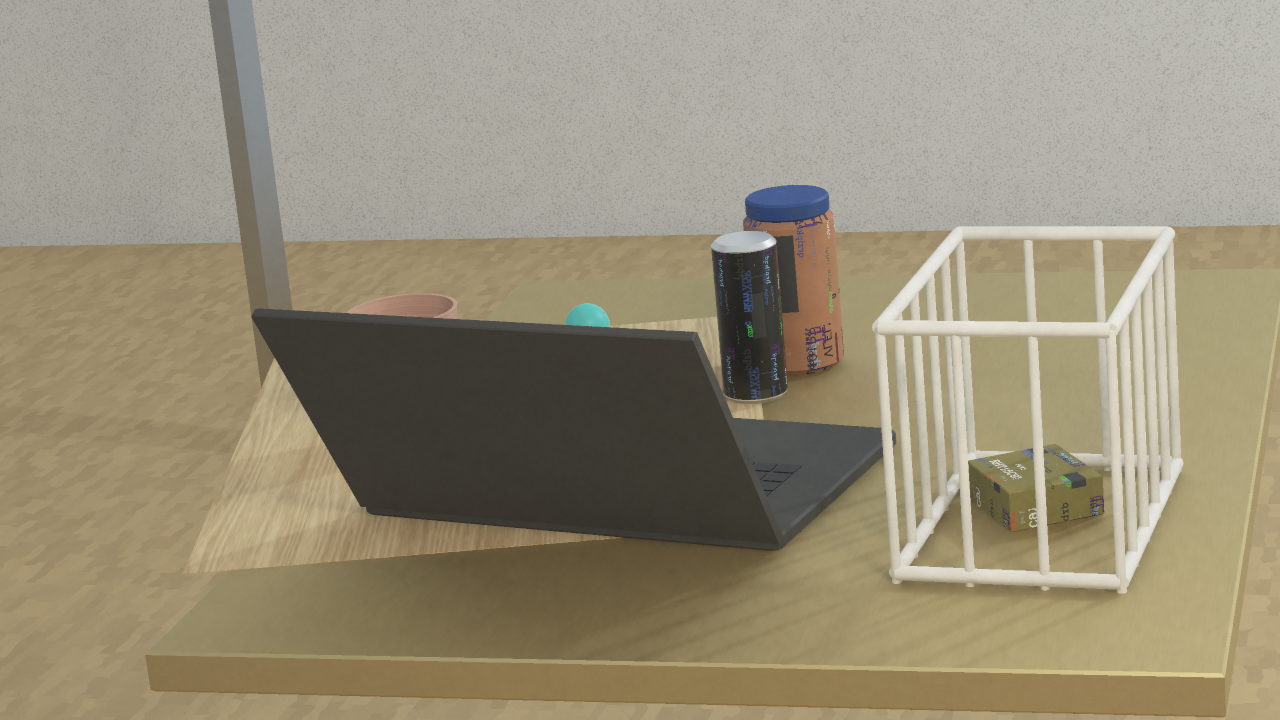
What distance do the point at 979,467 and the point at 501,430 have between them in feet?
1.13

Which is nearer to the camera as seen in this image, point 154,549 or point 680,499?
point 680,499

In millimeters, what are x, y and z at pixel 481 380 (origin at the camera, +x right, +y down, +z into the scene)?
(-110, 14, 1972)

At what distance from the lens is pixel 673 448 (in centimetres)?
195.6

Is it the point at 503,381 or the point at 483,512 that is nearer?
the point at 503,381

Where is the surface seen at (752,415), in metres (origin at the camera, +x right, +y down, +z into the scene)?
(0.091, 0.045, 2.297)

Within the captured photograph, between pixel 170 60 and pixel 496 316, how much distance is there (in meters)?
3.28

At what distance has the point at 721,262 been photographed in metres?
2.29

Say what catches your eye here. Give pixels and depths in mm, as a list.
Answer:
- laptop (556,429): 1986 mm
- can (749,317): 2298 mm

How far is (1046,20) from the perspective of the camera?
17.282ft

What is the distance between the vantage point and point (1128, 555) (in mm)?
1910

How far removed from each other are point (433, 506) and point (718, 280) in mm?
333

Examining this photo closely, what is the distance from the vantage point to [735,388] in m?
2.32

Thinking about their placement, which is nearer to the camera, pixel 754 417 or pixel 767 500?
pixel 767 500

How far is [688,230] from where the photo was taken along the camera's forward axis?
558.4cm

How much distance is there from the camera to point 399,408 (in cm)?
203.3

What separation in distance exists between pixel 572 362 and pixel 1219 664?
1.549ft

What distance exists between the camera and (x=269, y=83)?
5725 millimetres
